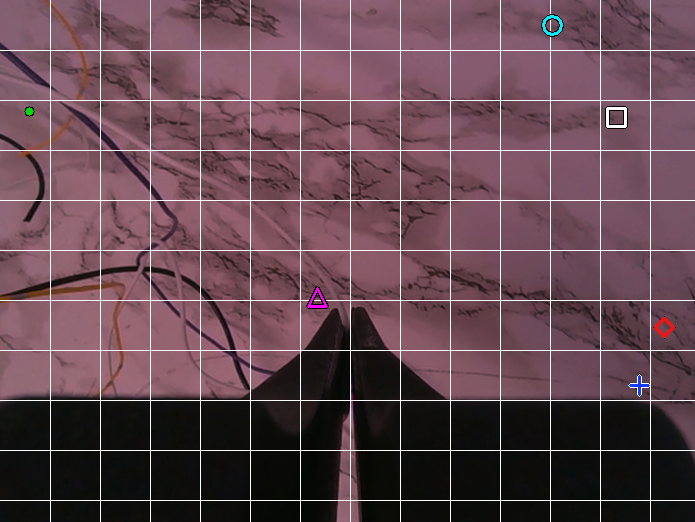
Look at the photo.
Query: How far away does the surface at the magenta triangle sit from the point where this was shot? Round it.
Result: 26cm.
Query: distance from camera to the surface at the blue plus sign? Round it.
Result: 23cm.
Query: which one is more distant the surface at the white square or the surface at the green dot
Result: The surface at the green dot.
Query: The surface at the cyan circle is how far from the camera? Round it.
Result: 27cm.
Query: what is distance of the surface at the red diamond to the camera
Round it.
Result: 23cm.
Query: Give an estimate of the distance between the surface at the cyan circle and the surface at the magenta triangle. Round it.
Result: 20cm.
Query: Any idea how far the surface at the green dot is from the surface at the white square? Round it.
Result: 34cm.
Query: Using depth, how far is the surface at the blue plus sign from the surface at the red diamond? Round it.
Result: 3cm.
